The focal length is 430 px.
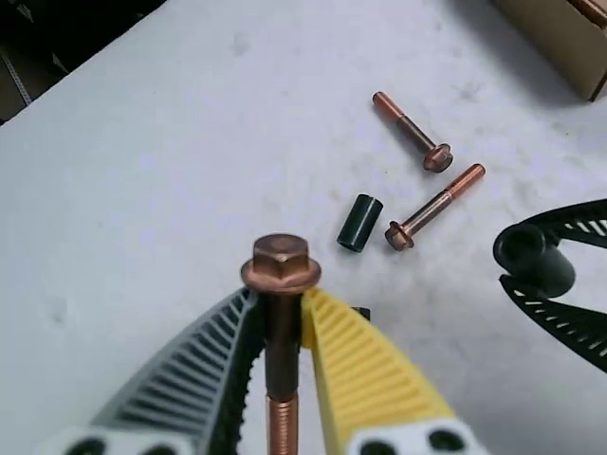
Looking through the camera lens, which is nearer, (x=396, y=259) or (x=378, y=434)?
(x=378, y=434)

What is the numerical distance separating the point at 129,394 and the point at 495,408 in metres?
0.20

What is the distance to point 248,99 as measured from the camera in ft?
1.10

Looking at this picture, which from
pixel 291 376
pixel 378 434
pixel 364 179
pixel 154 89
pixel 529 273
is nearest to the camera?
pixel 378 434

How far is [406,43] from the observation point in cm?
31.0

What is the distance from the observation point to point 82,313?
0.32 metres

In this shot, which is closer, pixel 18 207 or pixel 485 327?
pixel 485 327

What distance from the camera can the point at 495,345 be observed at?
236 millimetres

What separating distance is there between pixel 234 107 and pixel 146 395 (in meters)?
0.28

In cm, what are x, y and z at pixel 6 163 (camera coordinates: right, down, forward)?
(-27.0, -5.8, 38.6)

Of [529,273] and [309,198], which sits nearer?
[529,273]

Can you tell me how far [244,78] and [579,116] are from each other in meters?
0.24

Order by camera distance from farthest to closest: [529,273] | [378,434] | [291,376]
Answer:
[529,273], [291,376], [378,434]

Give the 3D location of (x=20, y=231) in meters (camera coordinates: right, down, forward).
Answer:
(-0.236, 0.003, 0.356)

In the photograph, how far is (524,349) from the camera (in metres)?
0.23

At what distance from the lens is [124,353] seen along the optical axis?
0.29 m

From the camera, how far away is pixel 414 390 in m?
0.09

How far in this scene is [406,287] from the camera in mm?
258

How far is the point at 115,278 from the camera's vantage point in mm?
317

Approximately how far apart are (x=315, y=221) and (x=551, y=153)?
0.15 meters

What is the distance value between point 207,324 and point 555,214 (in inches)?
5.32

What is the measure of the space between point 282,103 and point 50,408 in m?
0.27

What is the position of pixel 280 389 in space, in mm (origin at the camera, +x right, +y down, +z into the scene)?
(-8, 49, 131)
